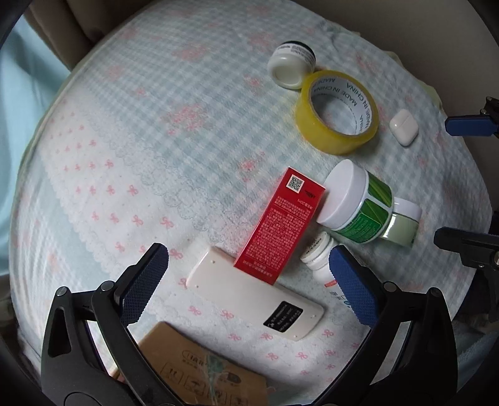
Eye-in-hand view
If the camera were centred on the green-labelled jar located at (359,203) and should pan to centre the white remote, which pan direction would be an error, left or right?
Answer: right
Pushing the white remote away from the yellow tape roll: right or left, camera view?
Answer: left
With y measured upward from the image's bottom edge, which of the yellow tape roll or the white pill bottle located at (318,253) comes first when sorting by y ascending?
Answer: the white pill bottle
